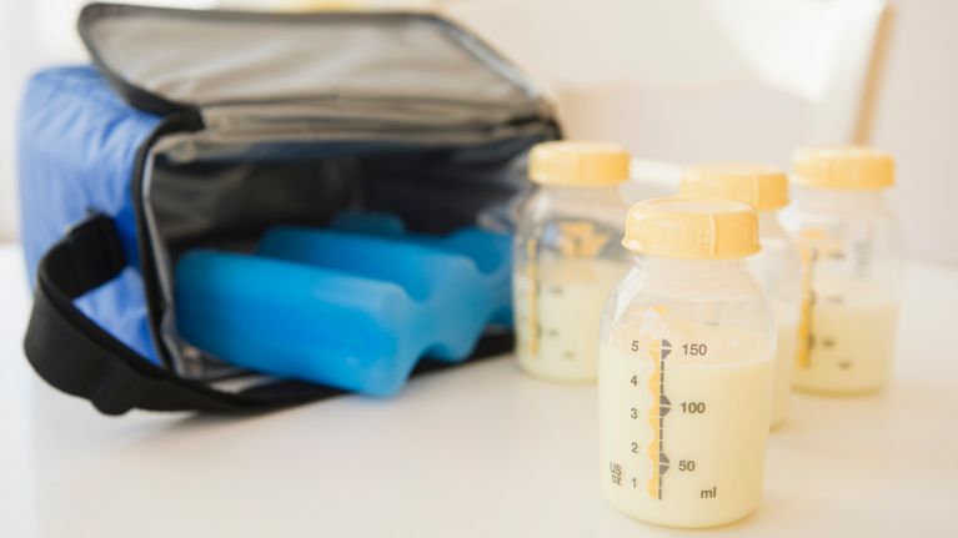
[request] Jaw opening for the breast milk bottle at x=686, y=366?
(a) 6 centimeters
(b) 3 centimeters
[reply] (a)
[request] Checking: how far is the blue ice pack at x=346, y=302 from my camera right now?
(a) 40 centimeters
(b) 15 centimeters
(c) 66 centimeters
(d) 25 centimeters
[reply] (c)
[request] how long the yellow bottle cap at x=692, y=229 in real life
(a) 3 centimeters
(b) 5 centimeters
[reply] (b)
